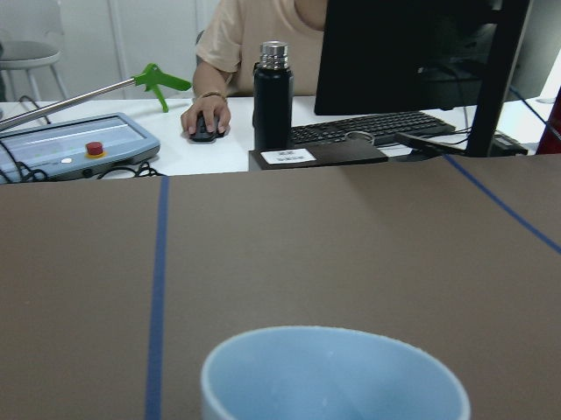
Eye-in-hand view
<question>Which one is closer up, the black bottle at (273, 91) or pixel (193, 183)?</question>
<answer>Pixel (193, 183) is in front.</answer>
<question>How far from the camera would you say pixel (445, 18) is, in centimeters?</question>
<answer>Looks like 63.8 cm.</answer>
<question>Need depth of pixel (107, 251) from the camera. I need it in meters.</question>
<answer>0.380 m from the camera.</answer>
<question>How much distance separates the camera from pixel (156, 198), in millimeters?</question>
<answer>479 mm, roughly.</answer>
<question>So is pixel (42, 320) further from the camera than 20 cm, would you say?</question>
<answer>yes</answer>
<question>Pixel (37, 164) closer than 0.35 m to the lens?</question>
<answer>no</answer>
